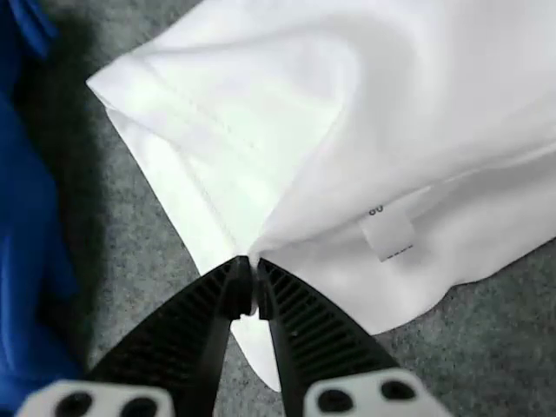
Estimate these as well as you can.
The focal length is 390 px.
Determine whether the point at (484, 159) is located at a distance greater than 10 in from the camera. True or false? false
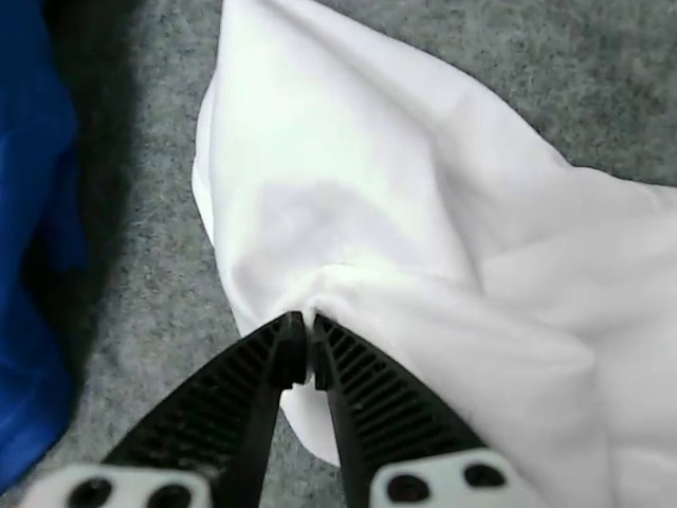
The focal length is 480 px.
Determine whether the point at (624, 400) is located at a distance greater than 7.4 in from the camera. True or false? false
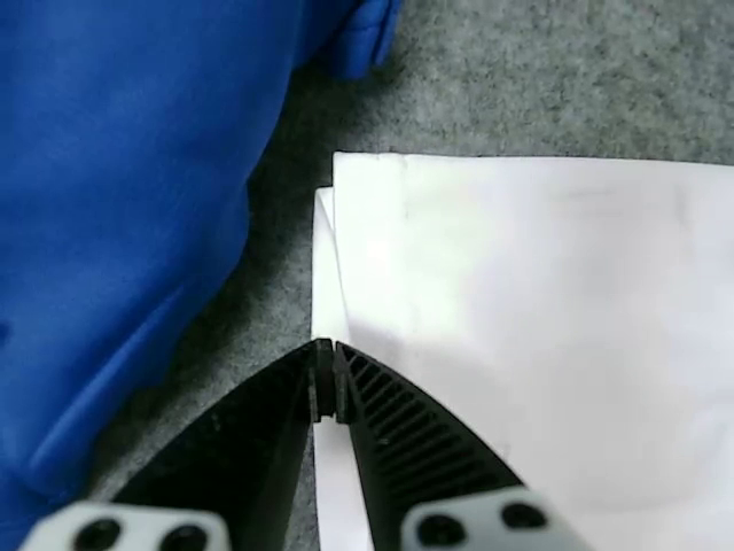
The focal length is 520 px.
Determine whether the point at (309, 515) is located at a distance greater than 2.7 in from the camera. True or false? true
